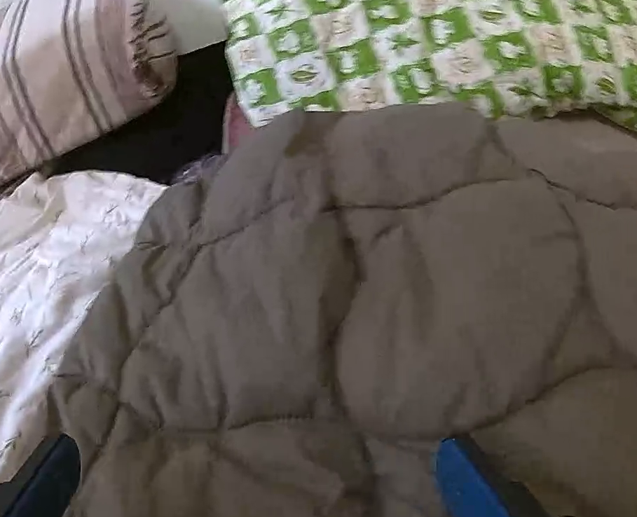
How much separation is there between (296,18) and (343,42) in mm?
51

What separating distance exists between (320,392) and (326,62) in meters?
0.319

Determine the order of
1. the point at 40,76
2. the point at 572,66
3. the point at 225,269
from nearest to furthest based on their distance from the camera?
the point at 225,269
the point at 572,66
the point at 40,76

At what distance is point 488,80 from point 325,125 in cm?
20.5

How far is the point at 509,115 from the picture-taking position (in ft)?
1.151

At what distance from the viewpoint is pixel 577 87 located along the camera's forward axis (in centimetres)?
31.8

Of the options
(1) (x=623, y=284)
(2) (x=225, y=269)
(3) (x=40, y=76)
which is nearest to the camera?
(1) (x=623, y=284)

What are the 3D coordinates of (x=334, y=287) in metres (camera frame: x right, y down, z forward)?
(0.006, 0.011, 0.160)

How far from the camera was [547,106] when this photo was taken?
0.343 meters

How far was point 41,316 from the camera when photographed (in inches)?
12.18

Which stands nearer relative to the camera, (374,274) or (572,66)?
(374,274)

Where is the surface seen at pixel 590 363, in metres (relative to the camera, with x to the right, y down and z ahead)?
(0.100, 0.034, 0.131)

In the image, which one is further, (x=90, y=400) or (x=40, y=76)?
(x=40, y=76)

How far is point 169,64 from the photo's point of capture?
17.53 inches

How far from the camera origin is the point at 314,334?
15.1cm

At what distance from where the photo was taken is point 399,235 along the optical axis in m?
0.171

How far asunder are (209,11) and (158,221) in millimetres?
550

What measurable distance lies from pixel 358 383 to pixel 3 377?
0.269 m

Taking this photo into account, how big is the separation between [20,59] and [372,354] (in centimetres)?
47.8

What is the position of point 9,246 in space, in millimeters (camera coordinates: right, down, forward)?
(-347, -24, 398)

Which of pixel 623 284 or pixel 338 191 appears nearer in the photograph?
pixel 623 284

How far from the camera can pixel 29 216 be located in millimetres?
420

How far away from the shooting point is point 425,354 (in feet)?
0.465
